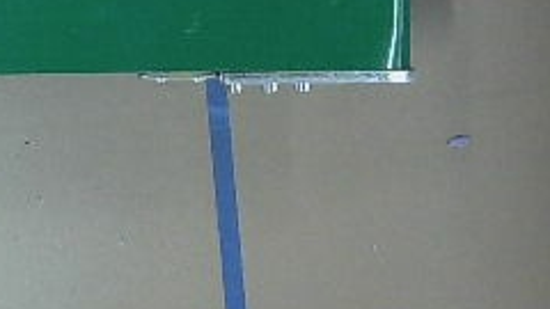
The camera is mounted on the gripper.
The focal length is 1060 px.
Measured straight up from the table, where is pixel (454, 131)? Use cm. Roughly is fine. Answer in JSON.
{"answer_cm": 0}
